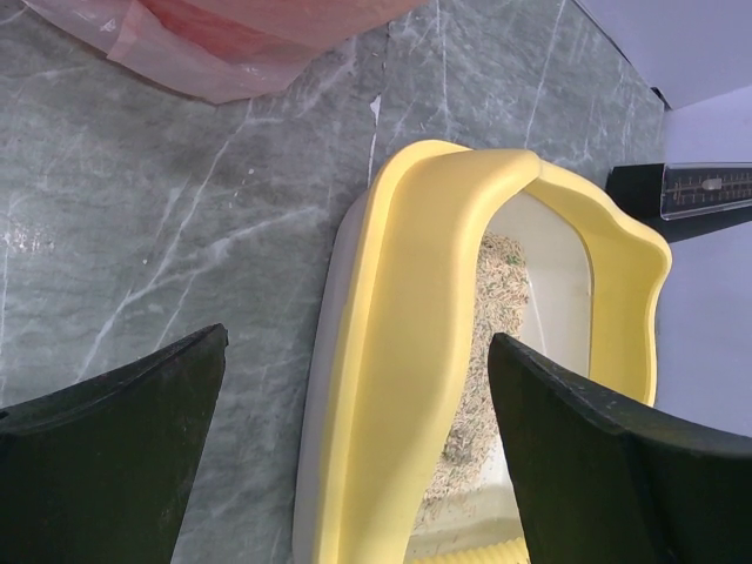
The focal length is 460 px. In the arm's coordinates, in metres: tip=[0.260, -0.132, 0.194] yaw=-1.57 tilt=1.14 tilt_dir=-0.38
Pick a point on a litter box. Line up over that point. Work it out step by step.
Litter box: pixel (395, 322)
Where the gripper would land: (183, 338)
Gap right in the picture ≈ 0.080 m
Gap up in the picture ≈ 0.011 m
Picture right, in the arm's axes = (cos(yaw), sin(yaw)) = (cos(-1.57), sin(-1.57)) = (0.001, -1.000)
Picture up, in the arm's axes = (-sin(yaw), cos(yaw)) = (1.000, 0.001)
Move = gap right × picture right + gap up × picture up = 0.080 × (0.001, -1.000) + 0.011 × (1.000, 0.001) = (0.011, -0.080) m
New position = tip + move = (0.260, -0.132) + (0.011, -0.080) = (0.271, -0.212) m
Length of the move = √(0.011² + (-0.080)²) = 0.081 m
Already lined up (within 0.02 m)? 0.081 ≥ 0.02, so no
